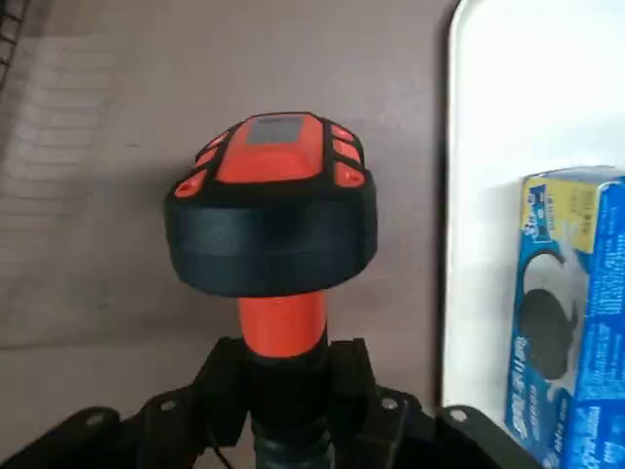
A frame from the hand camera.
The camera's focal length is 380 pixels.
estimated depth of the scanner at (274, 220) = 0.084 metres
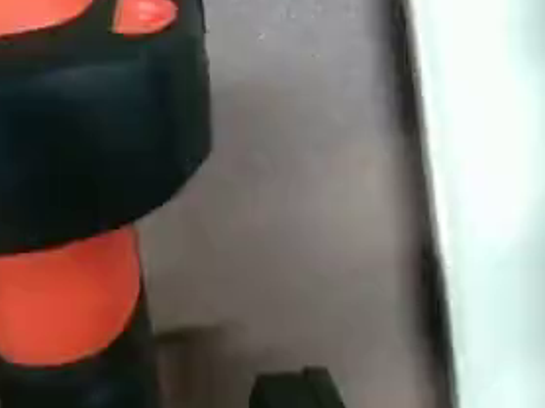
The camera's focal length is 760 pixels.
estimated depth of the barcode scanner at (12, 77) = 0.100 metres
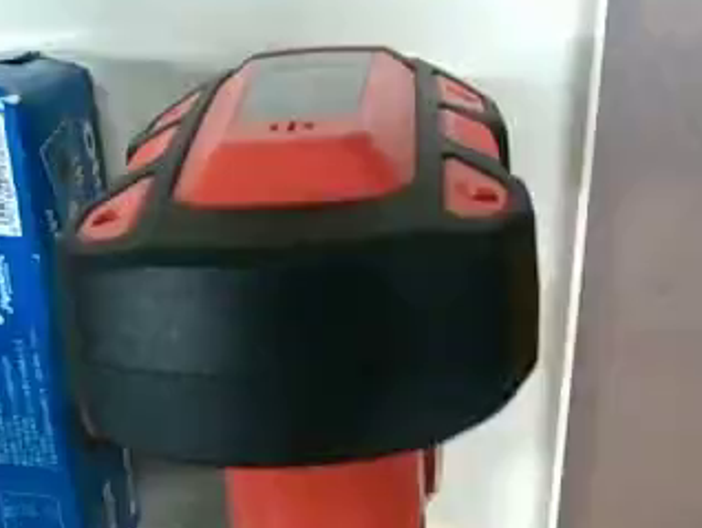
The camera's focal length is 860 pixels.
estimated depth of the spot at pixel (71, 522) = 0.272 metres
